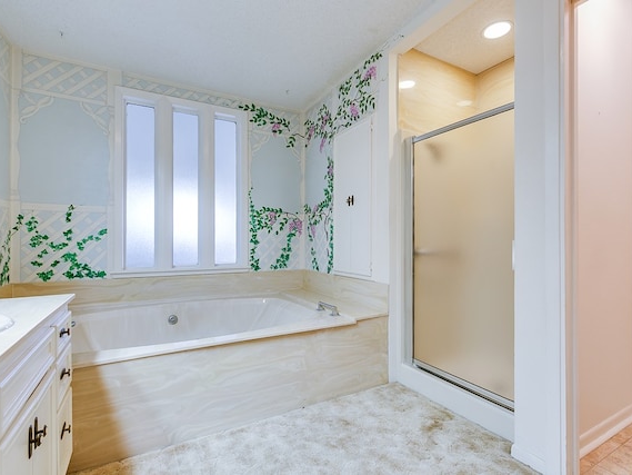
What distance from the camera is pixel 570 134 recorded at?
1.31m

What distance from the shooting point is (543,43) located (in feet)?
4.55

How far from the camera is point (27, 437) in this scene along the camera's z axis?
91 centimetres

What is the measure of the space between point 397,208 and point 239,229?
1517 millimetres

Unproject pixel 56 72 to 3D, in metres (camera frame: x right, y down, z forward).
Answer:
(-1.89, -1.20, 2.48)

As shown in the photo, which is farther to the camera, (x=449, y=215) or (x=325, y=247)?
(x=325, y=247)

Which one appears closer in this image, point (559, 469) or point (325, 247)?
point (559, 469)

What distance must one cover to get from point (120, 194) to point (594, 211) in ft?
9.99

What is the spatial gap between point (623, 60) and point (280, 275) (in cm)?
285

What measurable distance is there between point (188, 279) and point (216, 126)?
1411 mm

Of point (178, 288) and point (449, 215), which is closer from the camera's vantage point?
point (449, 215)

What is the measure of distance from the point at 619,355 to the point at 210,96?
11.2ft

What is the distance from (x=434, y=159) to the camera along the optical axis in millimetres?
2118

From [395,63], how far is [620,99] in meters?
1.30

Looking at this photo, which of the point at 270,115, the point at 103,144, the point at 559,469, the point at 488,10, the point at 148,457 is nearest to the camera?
the point at 559,469

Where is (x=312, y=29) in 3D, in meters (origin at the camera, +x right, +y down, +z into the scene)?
(-0.02, -1.34, 2.16)

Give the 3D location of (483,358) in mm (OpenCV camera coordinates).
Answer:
(923, 665, 1825)

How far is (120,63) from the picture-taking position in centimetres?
255

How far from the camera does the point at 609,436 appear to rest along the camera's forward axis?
5.41 feet

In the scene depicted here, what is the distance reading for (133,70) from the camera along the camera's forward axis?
2.65 m

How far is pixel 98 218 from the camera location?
260 centimetres

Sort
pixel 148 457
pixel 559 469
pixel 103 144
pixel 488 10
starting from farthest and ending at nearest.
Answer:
pixel 103 144 → pixel 488 10 → pixel 148 457 → pixel 559 469

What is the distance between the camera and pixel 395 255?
2.33 metres
